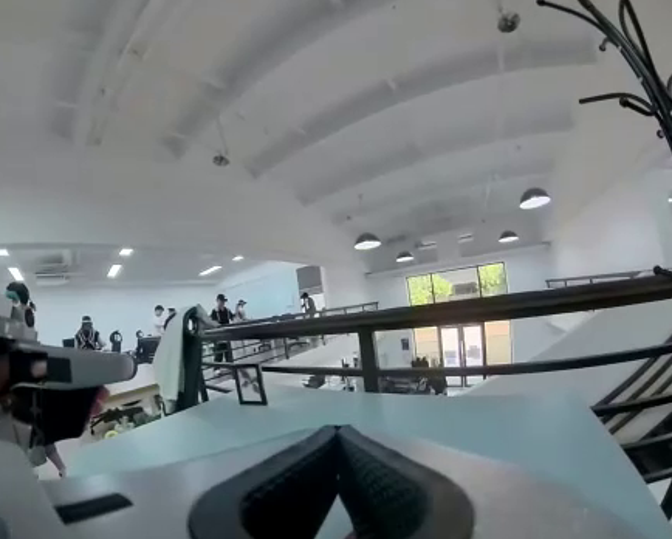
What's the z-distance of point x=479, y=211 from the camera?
542.3 cm

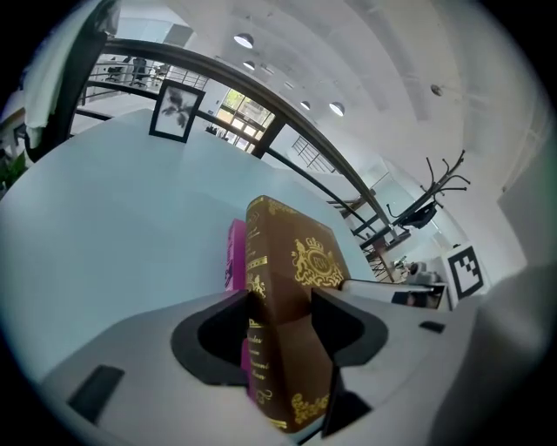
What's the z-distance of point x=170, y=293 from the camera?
11.3 cm

